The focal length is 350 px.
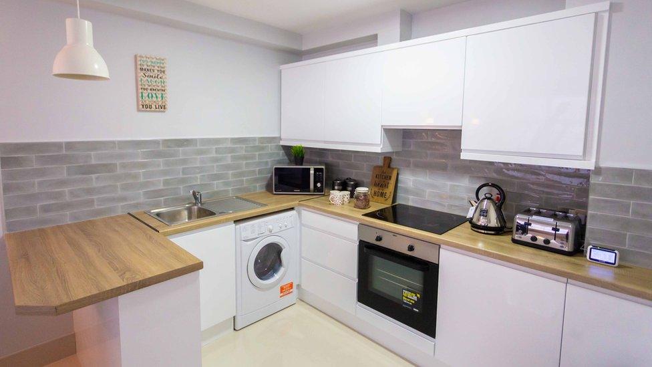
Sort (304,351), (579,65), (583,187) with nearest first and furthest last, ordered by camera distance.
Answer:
(579,65), (583,187), (304,351)

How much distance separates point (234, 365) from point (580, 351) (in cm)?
198

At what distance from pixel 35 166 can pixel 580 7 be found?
3.20 m

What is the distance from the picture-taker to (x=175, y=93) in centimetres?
274

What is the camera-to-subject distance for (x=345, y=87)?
9.42 ft

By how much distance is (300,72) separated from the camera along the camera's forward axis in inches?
127

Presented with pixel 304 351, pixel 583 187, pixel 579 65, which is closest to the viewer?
pixel 579 65

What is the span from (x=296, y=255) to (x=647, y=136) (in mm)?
2415

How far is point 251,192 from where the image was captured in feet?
11.0

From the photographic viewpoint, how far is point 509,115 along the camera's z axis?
202cm

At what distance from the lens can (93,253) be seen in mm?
1768

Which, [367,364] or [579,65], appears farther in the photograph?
[367,364]

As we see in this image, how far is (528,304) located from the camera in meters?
1.79

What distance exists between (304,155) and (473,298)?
218 cm

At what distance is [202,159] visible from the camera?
9.70 ft

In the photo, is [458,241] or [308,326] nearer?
[458,241]

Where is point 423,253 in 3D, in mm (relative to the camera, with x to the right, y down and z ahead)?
(615, 437, 2180)

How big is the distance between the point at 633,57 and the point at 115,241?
281 centimetres

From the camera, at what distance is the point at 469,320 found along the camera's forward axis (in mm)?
2025

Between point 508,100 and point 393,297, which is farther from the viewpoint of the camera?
point 393,297

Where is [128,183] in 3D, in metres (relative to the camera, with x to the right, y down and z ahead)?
(-1.45, 0.00, 2.54)

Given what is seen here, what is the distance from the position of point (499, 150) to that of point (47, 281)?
2367 mm

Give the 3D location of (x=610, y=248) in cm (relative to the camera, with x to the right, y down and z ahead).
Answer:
(145, 33, 177)
